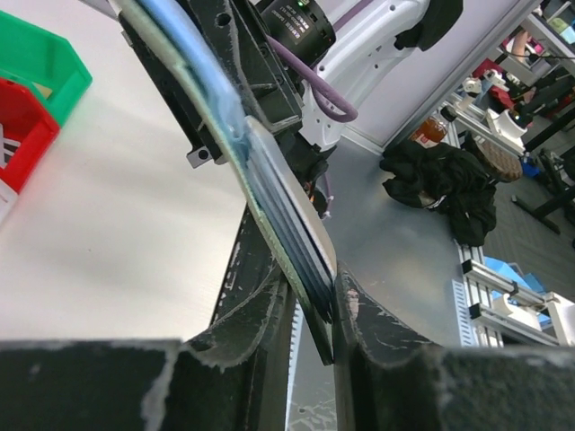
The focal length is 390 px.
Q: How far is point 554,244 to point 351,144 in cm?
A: 318.3 cm
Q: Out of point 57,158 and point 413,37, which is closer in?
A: Point 413,37
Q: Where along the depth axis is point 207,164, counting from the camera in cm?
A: 67.3 cm
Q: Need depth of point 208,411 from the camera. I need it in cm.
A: 3.7 cm
